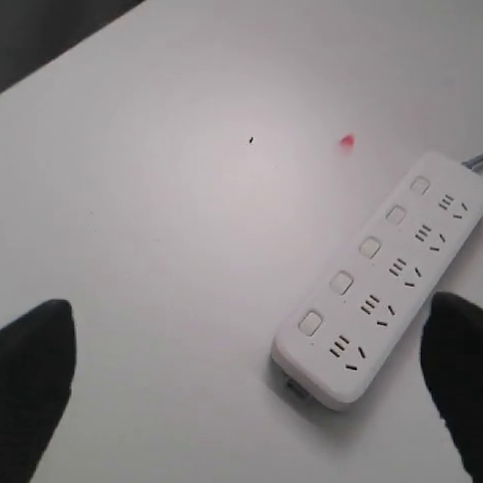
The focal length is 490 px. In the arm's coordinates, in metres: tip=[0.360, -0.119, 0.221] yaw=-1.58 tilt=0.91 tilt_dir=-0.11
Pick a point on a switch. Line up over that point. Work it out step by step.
Switch: at (312, 321)
Where the gripper would land: (196, 459)
Error right in the image ≈ 0.076 m
Error up in the image ≈ 0.086 m
Image right, in the arm's axes = (cos(yaw), sin(yaw)) = (cos(-1.58), sin(-1.58)) = (-0.009, -1.000)
Image up, in the arm's axes = (-sin(yaw), cos(yaw)) = (1.000, -0.009)
Move = error right × image right + error up × image up = 0.076 × (-0.009, -1.000) + 0.086 × (1.000, -0.009) = (0.085, -0.077) m
New position = tip + move = (0.360, -0.119) + (0.085, -0.077) = (0.445, -0.196) m
Distance to move = √(0.085² + (-0.077)²) = 0.115 m
Lined up already (within 0.02 m)? 0.115 ≥ 0.02, so no
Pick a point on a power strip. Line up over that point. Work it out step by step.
Power strip: at (334, 342)
Where the gripper would land: (196, 459)
Error right in the image ≈ 0.090 m
Error up in the image ≈ 0.071 m
Image right, in the arm's axes = (cos(yaw), sin(yaw)) = (cos(-1.58), sin(-1.58)) = (-0.009, -1.000)
Image up, in the arm's axes = (-sin(yaw), cos(yaw)) = (1.000, -0.009)
Move = error right × image right + error up × image up = 0.090 × (-0.009, -1.000) + 0.071 × (1.000, -0.009) = (0.070, -0.091) m
New position = tip + move = (0.360, -0.119) + (0.070, -0.091) = (0.430, -0.210) m
Distance to move = √(0.070² + (-0.091)²) = 0.115 m
Lined up already (within 0.02 m)? 0.115 ≥ 0.02, so no
